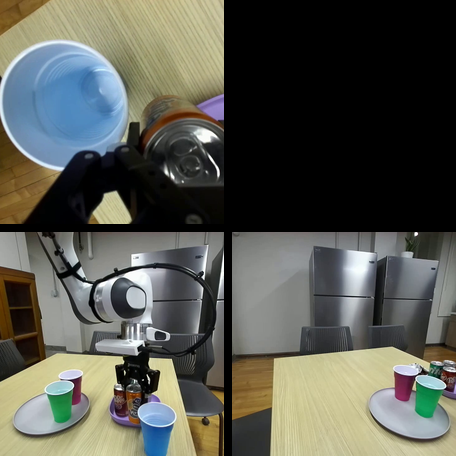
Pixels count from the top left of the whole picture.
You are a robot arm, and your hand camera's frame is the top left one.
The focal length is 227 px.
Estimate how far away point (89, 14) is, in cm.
25.6
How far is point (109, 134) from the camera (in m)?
0.189
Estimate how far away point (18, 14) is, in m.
0.984
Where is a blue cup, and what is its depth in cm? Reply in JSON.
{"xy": [63, 102], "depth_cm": 22.8}
